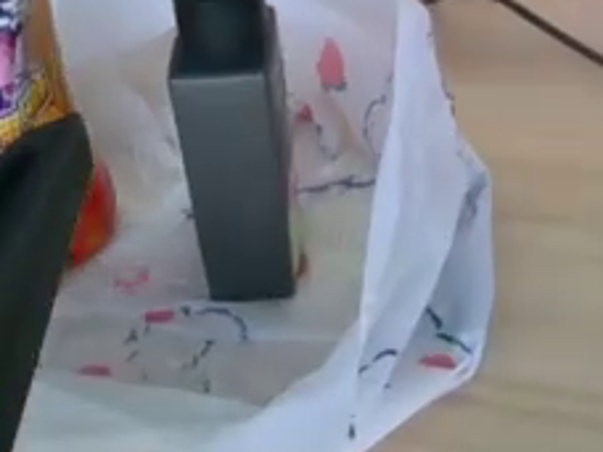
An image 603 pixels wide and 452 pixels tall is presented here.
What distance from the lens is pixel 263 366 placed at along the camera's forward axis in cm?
30.4

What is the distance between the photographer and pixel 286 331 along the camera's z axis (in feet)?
1.039

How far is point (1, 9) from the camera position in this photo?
0.279 meters

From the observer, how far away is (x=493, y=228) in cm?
36.0

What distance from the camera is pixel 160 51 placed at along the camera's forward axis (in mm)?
456

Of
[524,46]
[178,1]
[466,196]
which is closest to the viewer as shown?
[178,1]

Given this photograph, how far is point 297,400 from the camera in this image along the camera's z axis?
9.73 inches

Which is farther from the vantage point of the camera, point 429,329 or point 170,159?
point 170,159

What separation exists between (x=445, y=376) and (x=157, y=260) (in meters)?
0.135

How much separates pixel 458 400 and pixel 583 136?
0.173 m

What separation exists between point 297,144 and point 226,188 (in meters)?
0.129

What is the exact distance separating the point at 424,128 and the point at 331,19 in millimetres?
128

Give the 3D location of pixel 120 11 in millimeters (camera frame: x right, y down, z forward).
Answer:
(-90, -107, 436)

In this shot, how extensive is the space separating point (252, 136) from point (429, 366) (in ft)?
0.301

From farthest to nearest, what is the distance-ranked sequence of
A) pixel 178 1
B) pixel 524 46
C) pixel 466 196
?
pixel 524 46 > pixel 466 196 > pixel 178 1

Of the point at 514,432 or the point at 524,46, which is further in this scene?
the point at 524,46

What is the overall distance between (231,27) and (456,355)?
0.127 meters

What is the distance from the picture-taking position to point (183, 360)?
311mm

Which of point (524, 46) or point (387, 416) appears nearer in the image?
point (387, 416)

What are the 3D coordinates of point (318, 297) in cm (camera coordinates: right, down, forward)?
(0.7, 2.7, 32.9)

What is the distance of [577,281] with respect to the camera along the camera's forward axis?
33.0 cm

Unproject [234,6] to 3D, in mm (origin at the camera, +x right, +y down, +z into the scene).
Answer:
(-20, -66, 259)

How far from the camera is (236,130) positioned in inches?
10.67
